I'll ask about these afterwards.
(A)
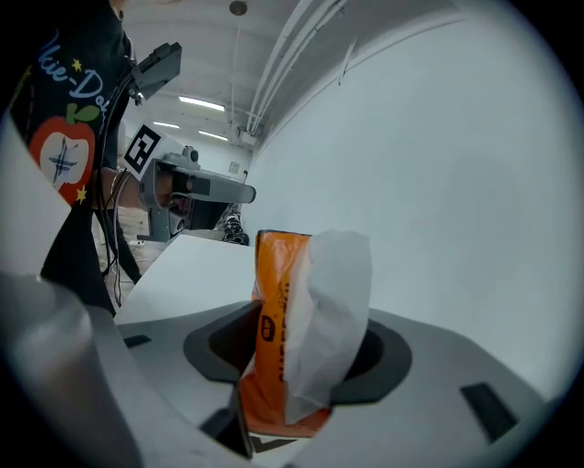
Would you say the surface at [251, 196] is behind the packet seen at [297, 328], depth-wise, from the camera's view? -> yes
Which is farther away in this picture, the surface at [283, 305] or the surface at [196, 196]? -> surface at [196, 196]
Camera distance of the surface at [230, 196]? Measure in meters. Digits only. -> 0.153
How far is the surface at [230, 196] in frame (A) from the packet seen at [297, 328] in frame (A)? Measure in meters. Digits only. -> 0.149
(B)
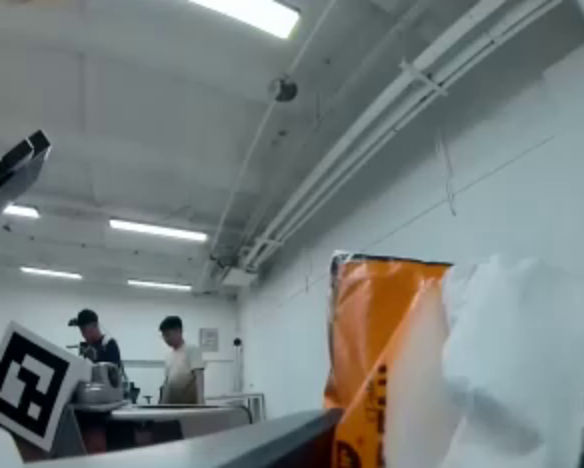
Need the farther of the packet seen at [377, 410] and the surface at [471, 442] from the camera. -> packet seen at [377, 410]
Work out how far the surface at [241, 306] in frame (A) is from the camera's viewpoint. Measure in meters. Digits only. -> 0.085
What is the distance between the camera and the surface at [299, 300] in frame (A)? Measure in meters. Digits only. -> 0.078
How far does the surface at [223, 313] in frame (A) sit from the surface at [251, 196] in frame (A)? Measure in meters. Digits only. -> 0.138
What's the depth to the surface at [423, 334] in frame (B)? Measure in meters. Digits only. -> 0.080
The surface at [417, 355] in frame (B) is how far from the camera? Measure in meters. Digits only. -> 0.078
